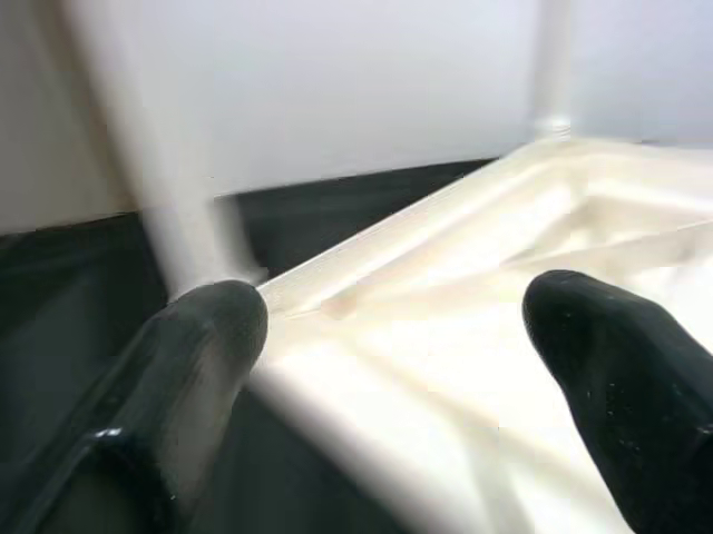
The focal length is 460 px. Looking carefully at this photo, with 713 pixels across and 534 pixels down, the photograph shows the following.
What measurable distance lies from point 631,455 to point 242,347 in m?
0.07

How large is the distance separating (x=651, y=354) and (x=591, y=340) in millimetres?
13

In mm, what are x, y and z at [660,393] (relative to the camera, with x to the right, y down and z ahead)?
(40, 17, 62)

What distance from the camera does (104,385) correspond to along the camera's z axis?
0.06m

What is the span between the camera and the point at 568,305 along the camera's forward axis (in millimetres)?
85

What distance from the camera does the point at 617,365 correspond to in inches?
2.76

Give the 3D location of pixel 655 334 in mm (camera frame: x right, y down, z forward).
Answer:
(43, 10, 67)

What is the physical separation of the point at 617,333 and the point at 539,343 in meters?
0.03

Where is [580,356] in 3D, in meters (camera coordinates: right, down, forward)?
(0.038, 0.016, 0.080)

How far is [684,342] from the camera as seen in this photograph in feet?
0.21

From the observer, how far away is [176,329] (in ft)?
0.23

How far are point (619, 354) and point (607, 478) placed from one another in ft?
0.07

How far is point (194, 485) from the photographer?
6.6 cm

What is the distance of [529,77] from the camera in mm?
522

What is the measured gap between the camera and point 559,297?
0.09m

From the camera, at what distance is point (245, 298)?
0.09m
